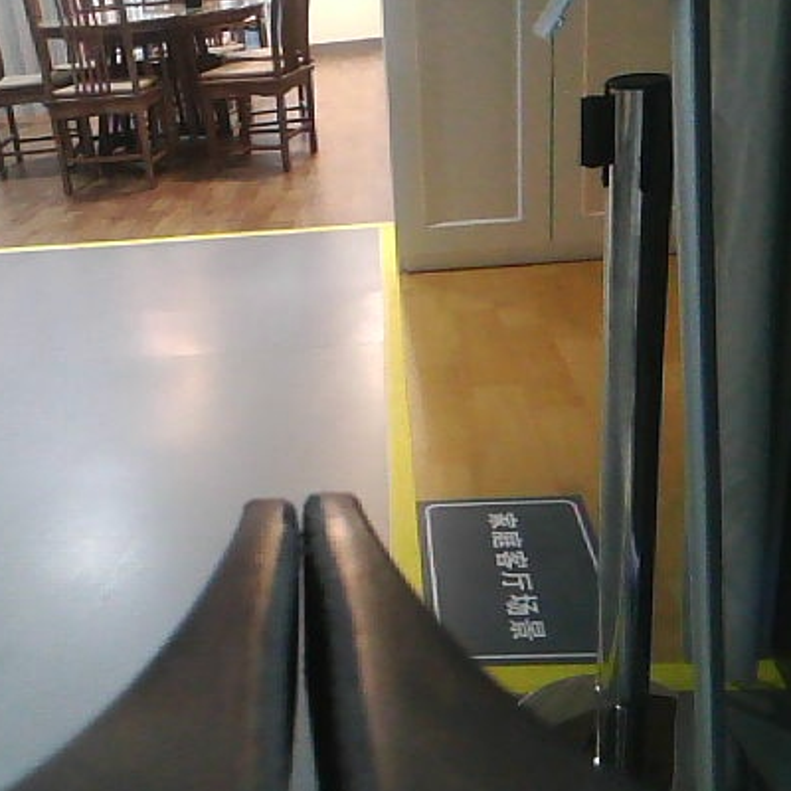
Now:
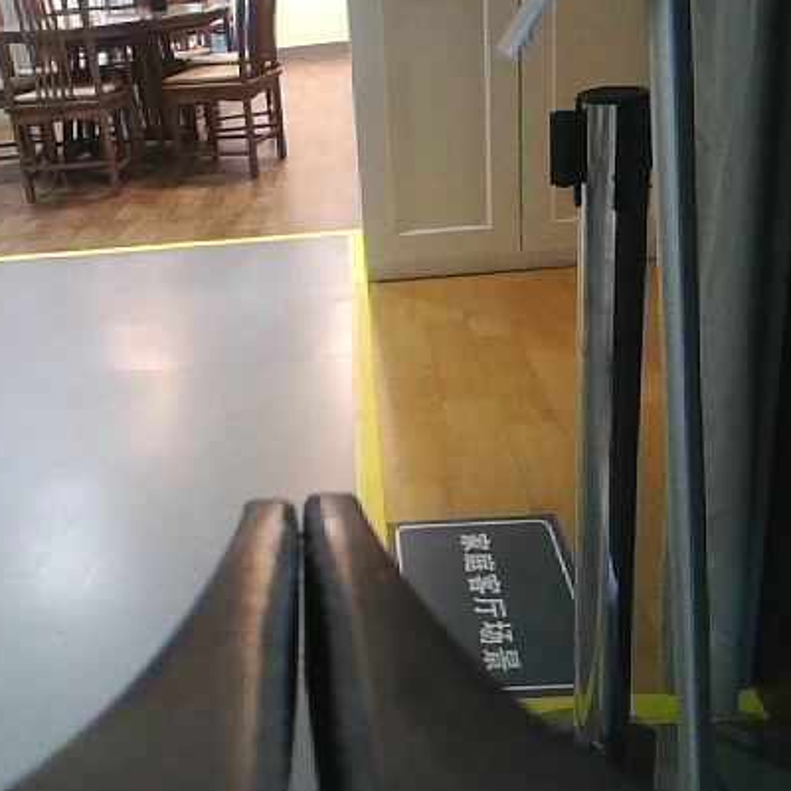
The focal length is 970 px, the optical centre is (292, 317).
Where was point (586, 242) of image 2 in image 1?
[612, 219]
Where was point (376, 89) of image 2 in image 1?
[409, 83]
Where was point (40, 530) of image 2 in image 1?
[81, 505]
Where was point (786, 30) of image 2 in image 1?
out of view
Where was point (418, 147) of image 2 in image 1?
[449, 140]
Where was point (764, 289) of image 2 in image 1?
[785, 271]
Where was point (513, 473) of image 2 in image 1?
[540, 457]
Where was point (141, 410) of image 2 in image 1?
[177, 393]
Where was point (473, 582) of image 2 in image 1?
[501, 557]
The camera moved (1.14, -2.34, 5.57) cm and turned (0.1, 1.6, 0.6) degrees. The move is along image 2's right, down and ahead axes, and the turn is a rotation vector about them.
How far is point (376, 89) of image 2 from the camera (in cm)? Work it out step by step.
In image 1: (409, 83)
Lens distortion: small
With the camera's turn undone = (409, 83) rotated by (-0.1, -1.6, -0.6) degrees = (379, 84)
Shift in y = 84 - 89 = -5 px, too small to triangulate
Depth ~ 269.5 cm
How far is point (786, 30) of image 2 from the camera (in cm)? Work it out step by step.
In image 1: out of view, so can't triangulate
Depth ~ 92.8 cm
